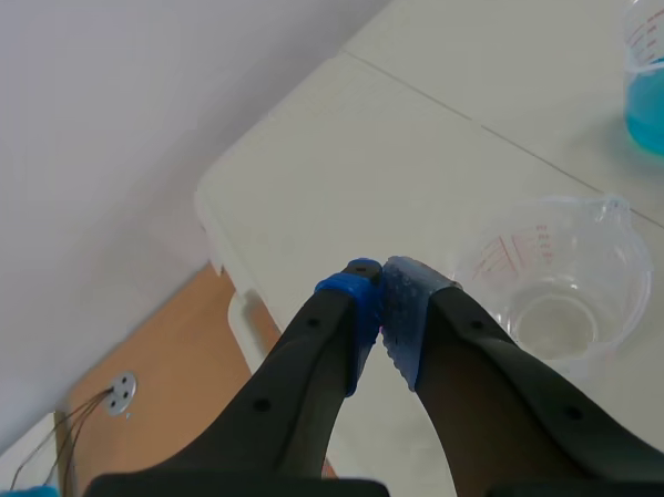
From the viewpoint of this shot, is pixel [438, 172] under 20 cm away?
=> No
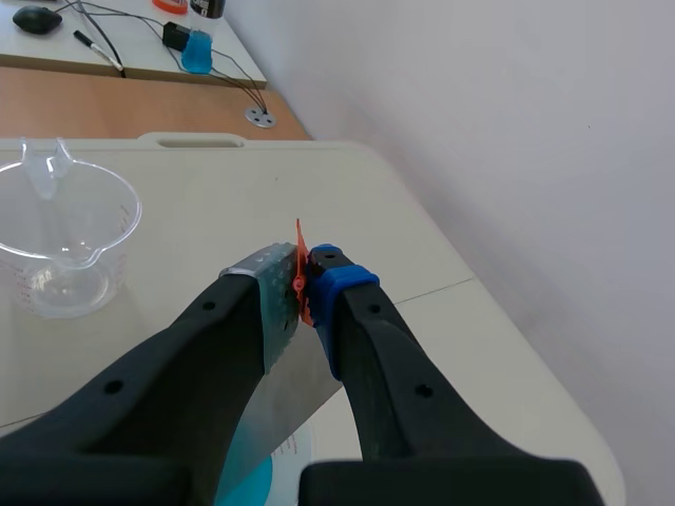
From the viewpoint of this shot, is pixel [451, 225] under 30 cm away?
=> No
